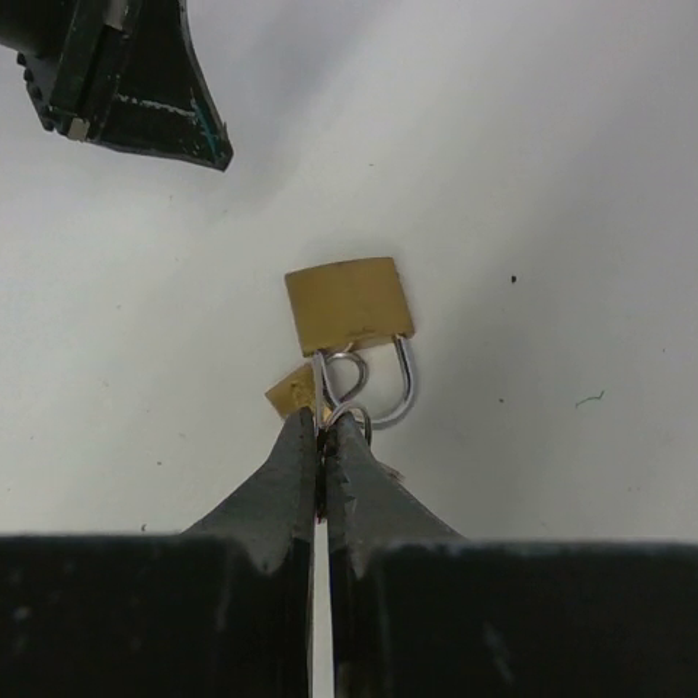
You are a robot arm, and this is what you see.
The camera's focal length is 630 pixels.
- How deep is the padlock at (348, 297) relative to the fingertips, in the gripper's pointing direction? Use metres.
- About 0.177 meters
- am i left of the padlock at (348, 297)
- Yes
